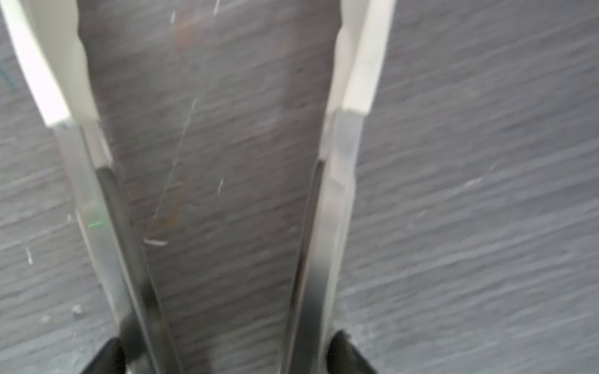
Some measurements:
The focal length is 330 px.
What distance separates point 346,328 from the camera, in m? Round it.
Roughly 0.11 meters.
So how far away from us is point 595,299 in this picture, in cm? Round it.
Roughly 13 centimeters.
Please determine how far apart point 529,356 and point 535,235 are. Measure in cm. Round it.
Roughly 4 centimeters.
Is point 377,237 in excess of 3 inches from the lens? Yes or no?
Yes.
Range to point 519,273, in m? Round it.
Roughly 0.12 meters.
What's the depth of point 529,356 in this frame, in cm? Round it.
Roughly 12 centimeters.
